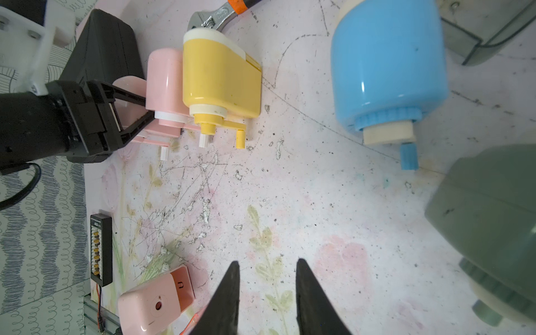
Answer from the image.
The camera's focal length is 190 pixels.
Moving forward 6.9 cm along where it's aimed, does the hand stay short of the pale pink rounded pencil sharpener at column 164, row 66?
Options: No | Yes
Yes
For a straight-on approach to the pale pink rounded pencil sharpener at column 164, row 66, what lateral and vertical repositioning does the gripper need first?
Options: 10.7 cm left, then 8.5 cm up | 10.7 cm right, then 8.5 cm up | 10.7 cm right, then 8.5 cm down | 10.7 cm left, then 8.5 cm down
10.7 cm left, then 8.5 cm up
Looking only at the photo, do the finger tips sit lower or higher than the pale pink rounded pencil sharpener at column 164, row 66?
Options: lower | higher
lower
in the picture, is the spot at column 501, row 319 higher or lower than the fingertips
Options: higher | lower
lower
